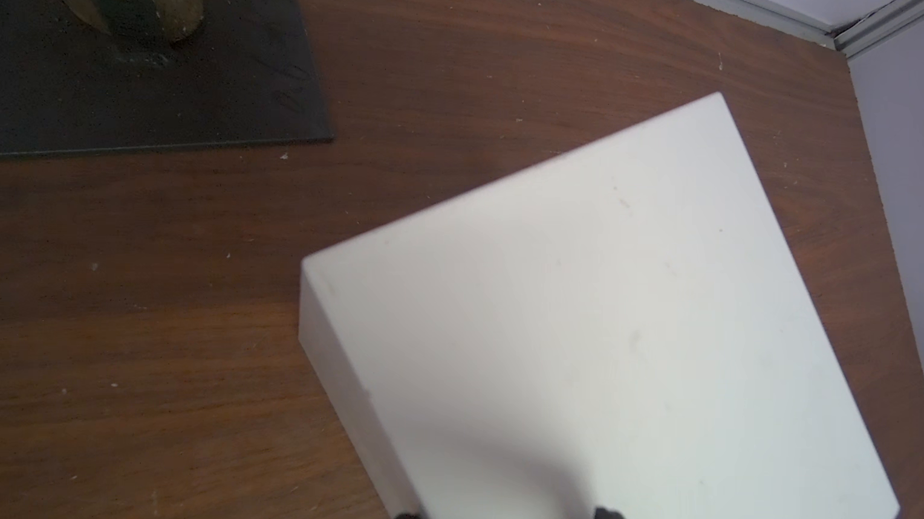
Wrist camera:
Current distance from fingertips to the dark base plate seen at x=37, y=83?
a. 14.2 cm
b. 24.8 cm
b. 24.8 cm
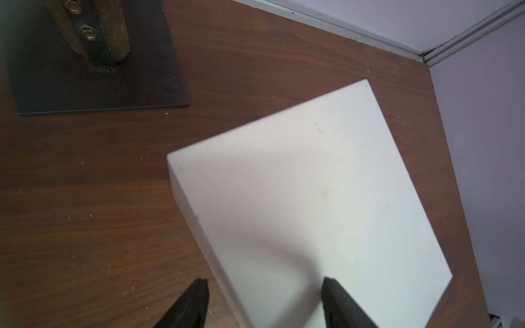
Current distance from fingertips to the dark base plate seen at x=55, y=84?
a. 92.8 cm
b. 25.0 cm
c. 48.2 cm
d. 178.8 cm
b. 25.0 cm
